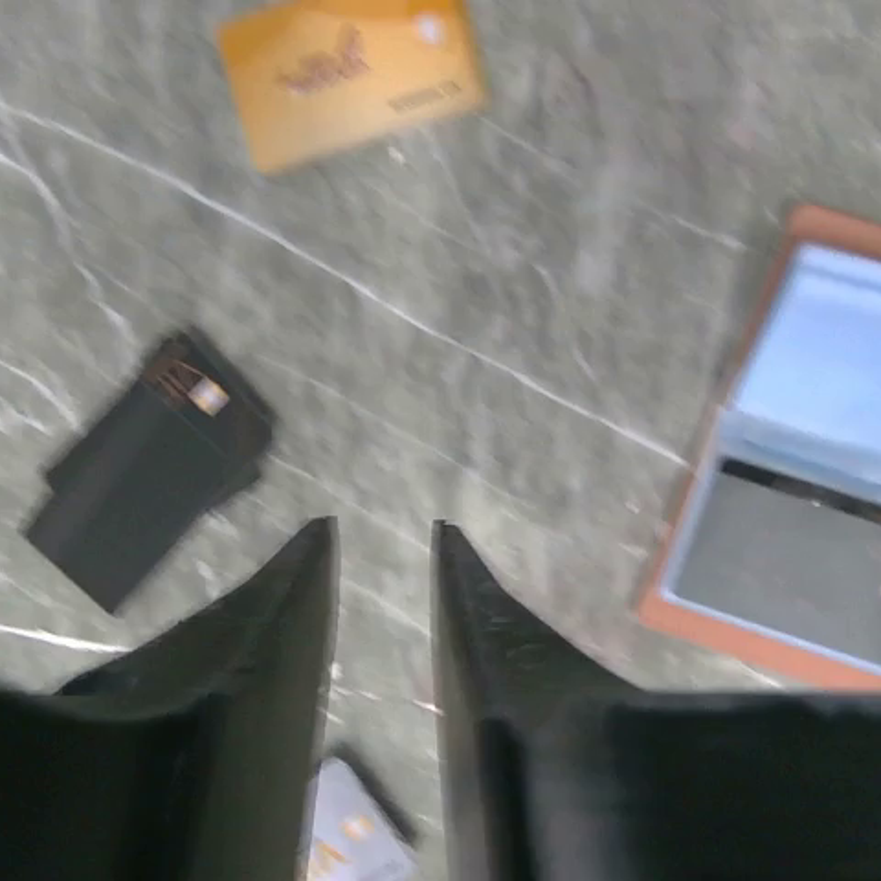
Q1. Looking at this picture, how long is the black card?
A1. 4.3 inches

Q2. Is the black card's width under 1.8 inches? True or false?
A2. False

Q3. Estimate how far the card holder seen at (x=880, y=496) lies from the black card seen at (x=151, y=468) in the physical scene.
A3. 10.6 inches

